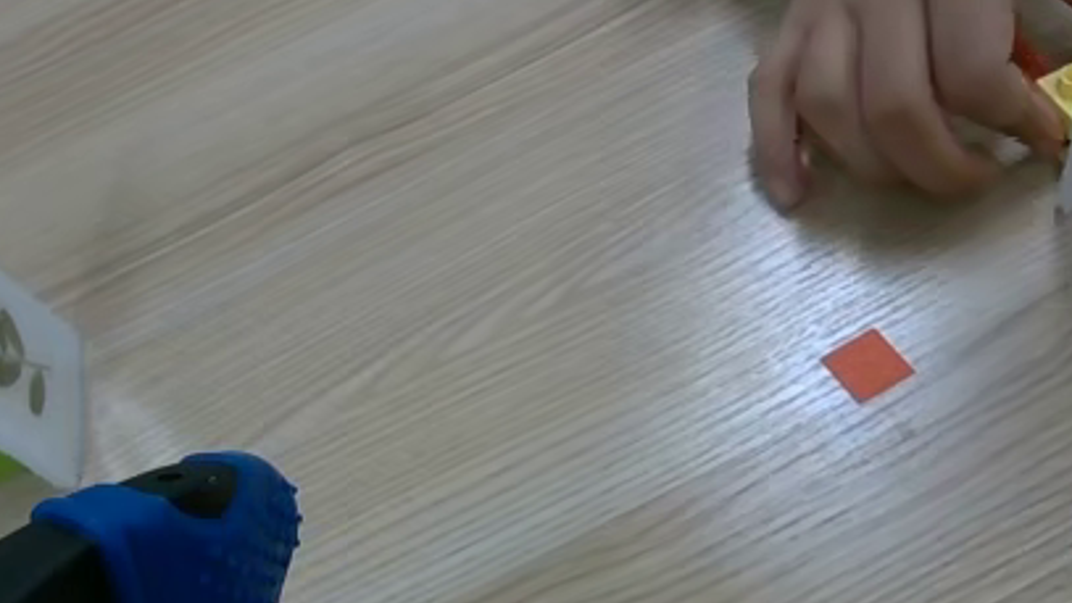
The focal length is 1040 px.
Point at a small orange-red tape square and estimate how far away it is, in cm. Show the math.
Pixel: (867, 367)
Edge pixels: (840, 383), (893, 348)
Apparent size = sqrt((893 - 840)^2 + (383 - 348)^2) = 64 px
Physical size: about 2.0 cm
Depth = focal length * physical size / apparent size = 1040 * 2.0 / 64 = 32.5 cm
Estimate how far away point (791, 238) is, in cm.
33.6
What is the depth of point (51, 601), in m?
0.079
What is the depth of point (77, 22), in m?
0.435
